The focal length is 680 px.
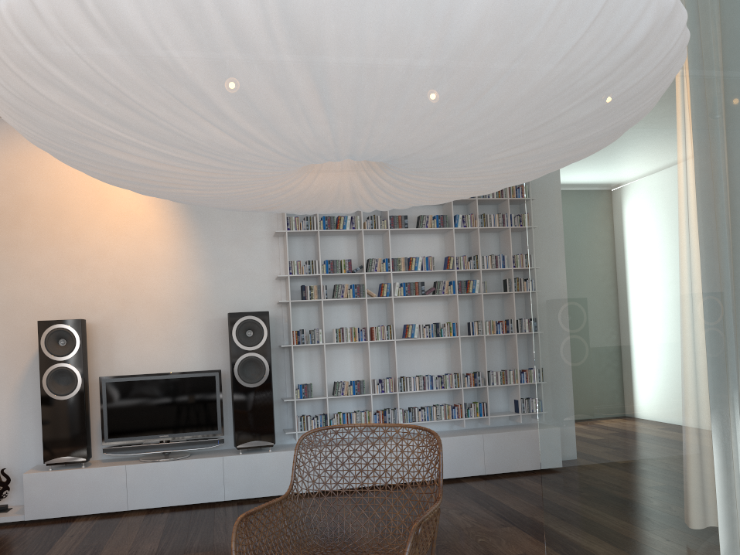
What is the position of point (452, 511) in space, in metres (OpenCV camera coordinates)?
(0.51, 1.44, 4.13)

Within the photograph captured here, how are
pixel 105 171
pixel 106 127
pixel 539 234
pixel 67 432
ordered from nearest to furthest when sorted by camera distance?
pixel 106 127
pixel 105 171
pixel 539 234
pixel 67 432

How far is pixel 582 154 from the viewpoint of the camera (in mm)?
1611

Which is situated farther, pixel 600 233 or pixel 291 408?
pixel 291 408

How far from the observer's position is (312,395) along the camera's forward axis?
197 inches

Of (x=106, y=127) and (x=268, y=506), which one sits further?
(x=268, y=506)

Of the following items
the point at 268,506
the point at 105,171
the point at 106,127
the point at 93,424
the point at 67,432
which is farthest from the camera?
the point at 93,424

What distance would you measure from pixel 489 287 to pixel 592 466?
294 centimetres

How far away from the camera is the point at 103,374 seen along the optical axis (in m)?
4.90

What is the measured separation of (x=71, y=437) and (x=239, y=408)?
1.12m

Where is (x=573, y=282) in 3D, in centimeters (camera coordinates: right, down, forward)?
(85, 2, 288)

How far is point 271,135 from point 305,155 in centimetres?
12

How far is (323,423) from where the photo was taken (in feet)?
16.4

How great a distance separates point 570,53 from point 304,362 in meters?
4.30

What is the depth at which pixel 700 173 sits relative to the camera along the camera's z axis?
6.96 ft

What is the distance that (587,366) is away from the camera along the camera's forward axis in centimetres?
278

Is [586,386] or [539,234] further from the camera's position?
[539,234]

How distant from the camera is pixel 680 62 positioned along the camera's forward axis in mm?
1378

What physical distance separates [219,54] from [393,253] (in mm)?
4452

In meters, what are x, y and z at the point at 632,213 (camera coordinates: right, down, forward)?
(0.94, -0.23, 2.47)

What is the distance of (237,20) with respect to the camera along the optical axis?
97 centimetres

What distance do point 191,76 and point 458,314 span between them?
4.36 meters

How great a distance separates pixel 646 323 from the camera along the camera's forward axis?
2391 mm
